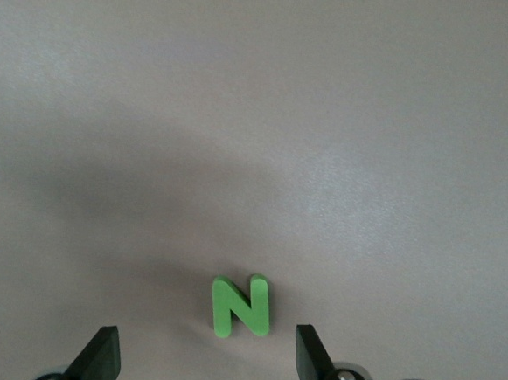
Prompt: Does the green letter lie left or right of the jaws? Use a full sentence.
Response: With the gripper as reference, the green letter sits to the right.

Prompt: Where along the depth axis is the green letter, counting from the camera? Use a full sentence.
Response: The estimated depth of the green letter from the camera is 0.178 m.

